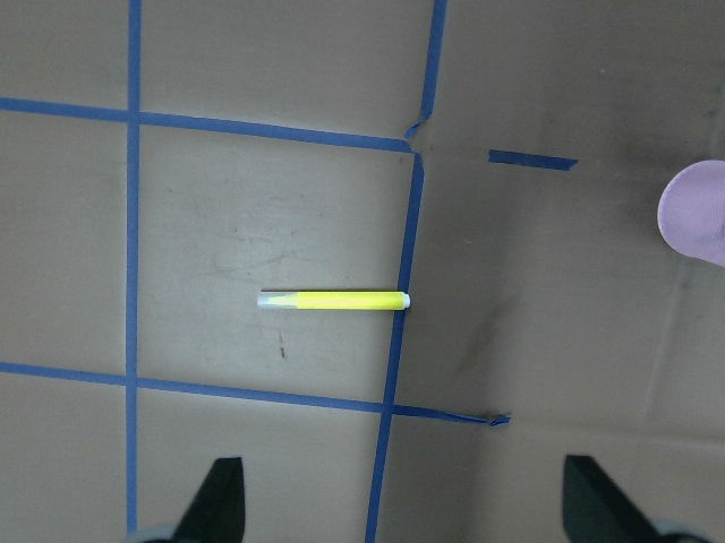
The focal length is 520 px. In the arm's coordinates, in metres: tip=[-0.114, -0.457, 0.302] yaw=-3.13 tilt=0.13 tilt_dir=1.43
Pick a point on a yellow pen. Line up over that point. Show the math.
Yellow pen: at (303, 299)
Where the gripper would land: (386, 259)
Gap right in the picture ≈ -0.073 m
Gap up in the picture ≈ -0.034 m
Picture right, in the arm's axes = (cos(yaw), sin(yaw)) = (cos(-3.13), sin(-3.13)) = (-1.000, -0.012)
Picture up, in the arm's axes = (-sin(yaw), cos(yaw)) = (0.012, -1.000)
Move = gap right * picture right + gap up * picture up = -0.073 * (-1.000, -0.012) + (-0.034) * (0.012, -1.000) = (0.073, 0.035) m
New position = tip + move = (-0.114, -0.457) + (0.073, 0.035) = (-0.041, -0.422) m
Distance to move = sqrt(0.073^2 + 0.035^2) = 0.081 m
Already lined up (within 0.02 m)? 0.081 >= 0.02, so no
